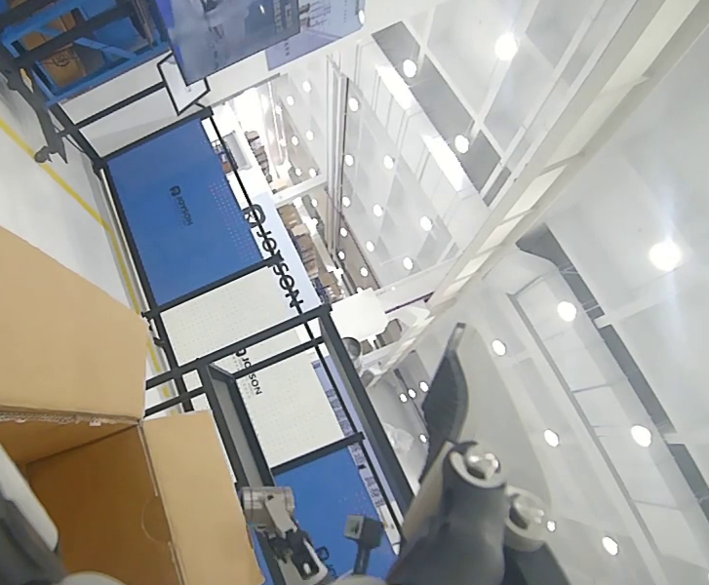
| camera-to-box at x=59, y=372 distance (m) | 0.3 |
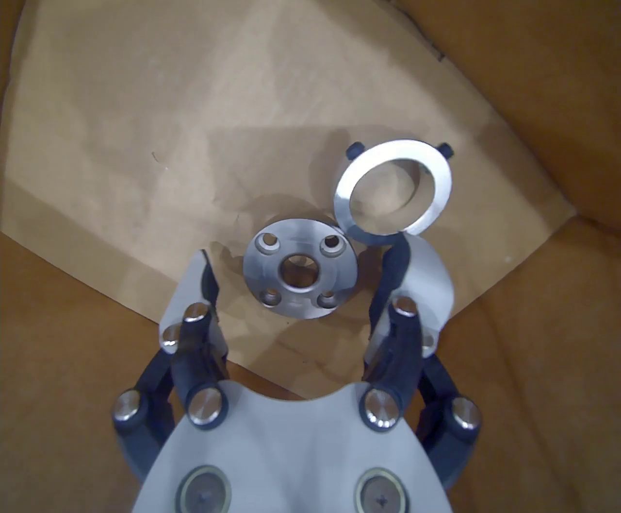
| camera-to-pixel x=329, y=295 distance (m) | 0.1 |
